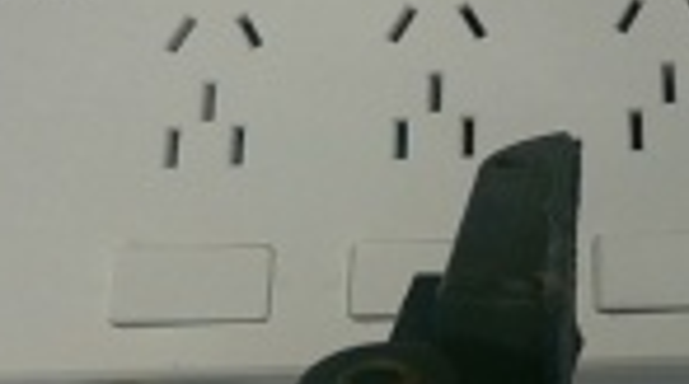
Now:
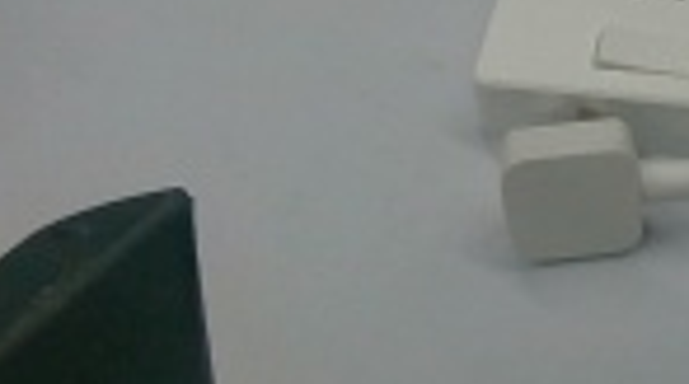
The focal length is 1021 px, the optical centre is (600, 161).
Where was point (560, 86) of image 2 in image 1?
[66, 370]
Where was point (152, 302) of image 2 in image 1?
on the gripper
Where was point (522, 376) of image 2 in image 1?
out of view
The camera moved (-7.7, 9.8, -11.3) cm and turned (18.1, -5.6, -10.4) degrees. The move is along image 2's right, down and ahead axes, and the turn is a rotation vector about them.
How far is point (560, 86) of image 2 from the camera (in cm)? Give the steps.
Match in image 1: (66, 370)
Lens distortion: small
With the camera's turn undone = (66, 370) rotated by (-18.1, 5.6, 10.4) degrees = (79, 617)
Parallax in y = 617 - 86 = 531 px
Pixels from centre = 617 - 161 = 456 px
Depth = (focal length * move down - pixels from centre * move ahead) / parallax = (1021 * 9.8 - 456 * (-11.3)) / 531 = (10005.8 - (-5152.8)) / 531 = 15158.6 / 531 = 28.5 cm
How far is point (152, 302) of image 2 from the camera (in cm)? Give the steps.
Match in image 1: it moves with the camera, so can't triangulate
Depth: about 8.1 cm
